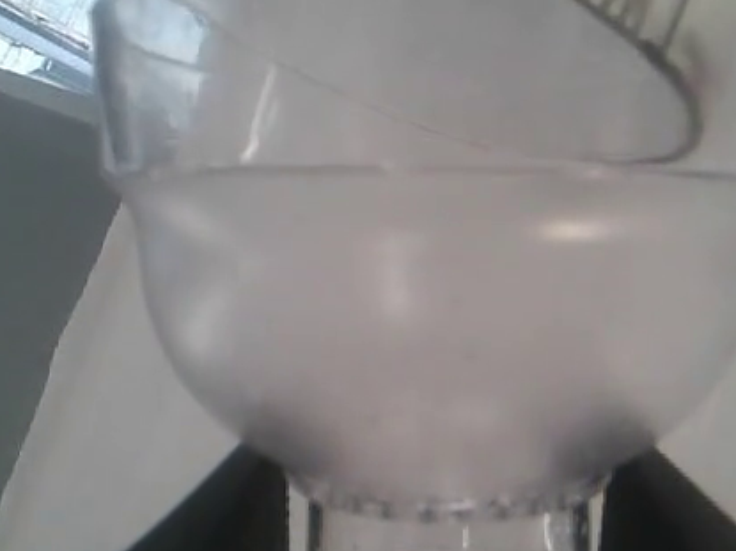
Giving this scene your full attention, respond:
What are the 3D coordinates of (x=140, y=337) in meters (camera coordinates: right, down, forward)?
(-0.152, 0.042, 0.604)

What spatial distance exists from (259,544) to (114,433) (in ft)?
1.710

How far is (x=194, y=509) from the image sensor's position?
3.83 inches

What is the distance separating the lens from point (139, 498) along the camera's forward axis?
1.871 feet

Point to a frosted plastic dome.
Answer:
(435, 318)

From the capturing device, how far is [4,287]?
2.620ft

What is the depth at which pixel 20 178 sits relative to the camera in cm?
86.0

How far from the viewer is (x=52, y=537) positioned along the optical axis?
1.974ft

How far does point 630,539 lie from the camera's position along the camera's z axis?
0.103 metres

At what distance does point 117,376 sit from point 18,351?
0.713 feet

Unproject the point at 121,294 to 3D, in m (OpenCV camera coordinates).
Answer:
(-0.170, 0.013, 0.623)

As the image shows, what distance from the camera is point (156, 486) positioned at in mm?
565

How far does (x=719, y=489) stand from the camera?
1.295 ft
